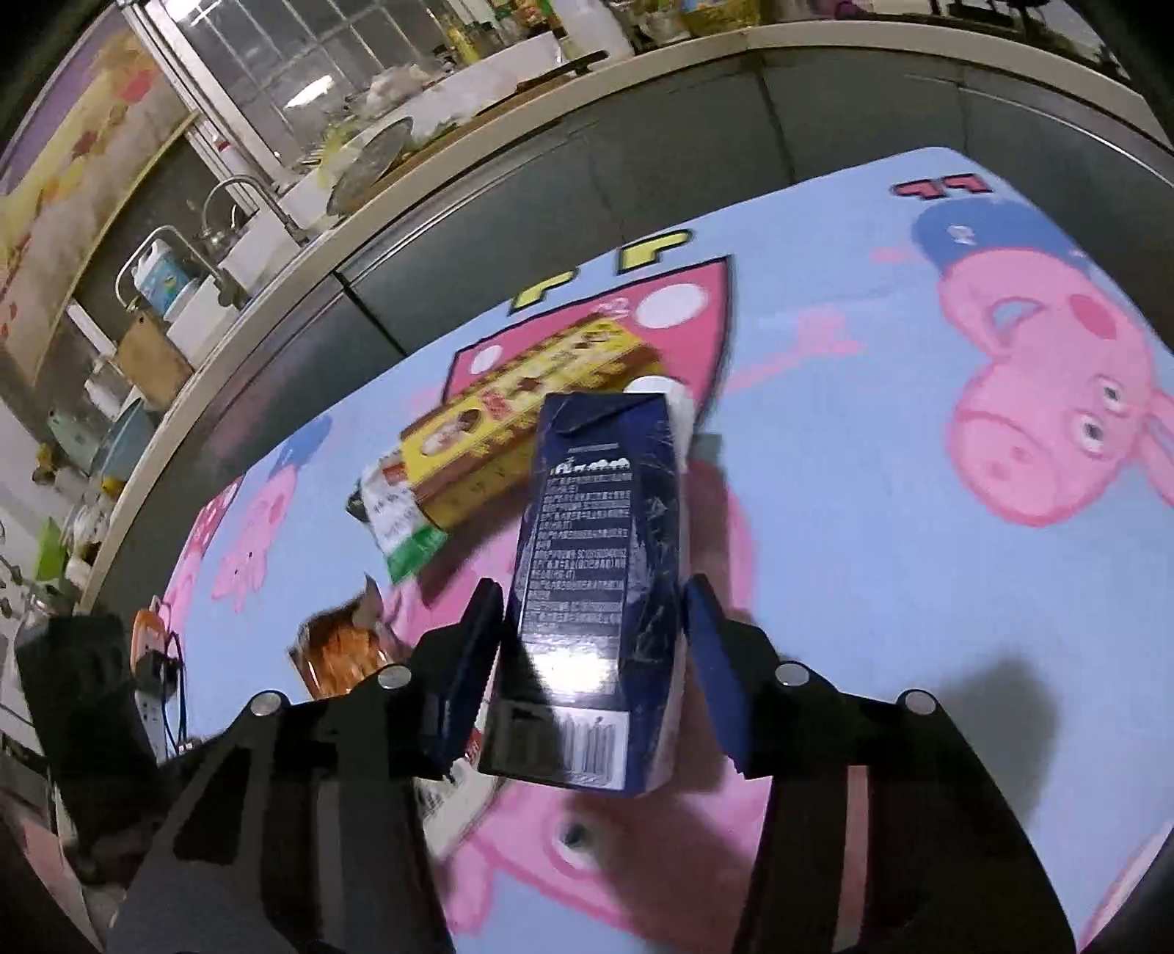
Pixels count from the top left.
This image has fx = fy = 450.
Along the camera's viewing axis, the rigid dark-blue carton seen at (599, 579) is 0.113 m out.
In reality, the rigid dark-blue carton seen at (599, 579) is 0.045 m wide.
